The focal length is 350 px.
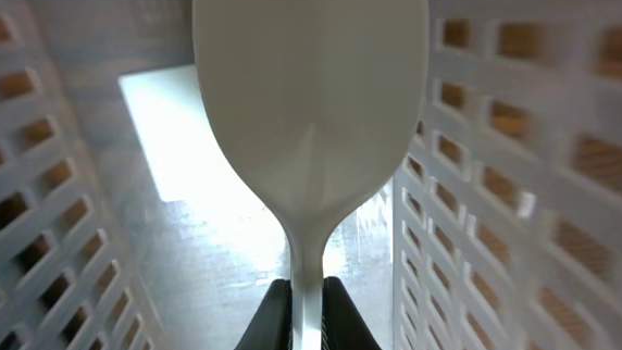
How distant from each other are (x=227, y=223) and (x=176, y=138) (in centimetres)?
3.6

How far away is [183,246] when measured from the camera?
13.3 centimetres

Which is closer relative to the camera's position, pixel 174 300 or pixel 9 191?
pixel 9 191

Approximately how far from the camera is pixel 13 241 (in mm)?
86

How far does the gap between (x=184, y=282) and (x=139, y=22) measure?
9.6 cm

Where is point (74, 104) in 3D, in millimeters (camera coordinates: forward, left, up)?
(108, 75, 22)

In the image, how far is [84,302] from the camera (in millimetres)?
109

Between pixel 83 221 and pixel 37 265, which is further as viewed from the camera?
pixel 83 221

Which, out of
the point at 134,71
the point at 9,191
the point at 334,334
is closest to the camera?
the point at 334,334

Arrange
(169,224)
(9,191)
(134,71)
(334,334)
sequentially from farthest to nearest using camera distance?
(169,224)
(134,71)
(9,191)
(334,334)

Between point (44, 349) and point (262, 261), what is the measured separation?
0.073 meters

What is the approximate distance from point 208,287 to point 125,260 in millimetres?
33

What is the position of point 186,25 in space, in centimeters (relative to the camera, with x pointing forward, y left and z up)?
(10.3, 3.7, 4.4)

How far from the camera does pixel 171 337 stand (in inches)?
5.95

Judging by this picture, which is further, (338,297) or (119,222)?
(119,222)

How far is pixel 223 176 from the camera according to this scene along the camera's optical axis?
12.3cm

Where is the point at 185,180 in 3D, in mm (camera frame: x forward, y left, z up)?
(122, 44, -2)

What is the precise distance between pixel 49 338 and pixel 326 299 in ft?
0.255

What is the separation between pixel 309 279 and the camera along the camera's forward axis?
90mm

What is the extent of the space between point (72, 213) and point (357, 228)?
0.327 feet

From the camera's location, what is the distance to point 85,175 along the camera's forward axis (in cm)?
11.4

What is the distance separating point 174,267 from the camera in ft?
0.447

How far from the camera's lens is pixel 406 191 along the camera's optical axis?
12.5 cm
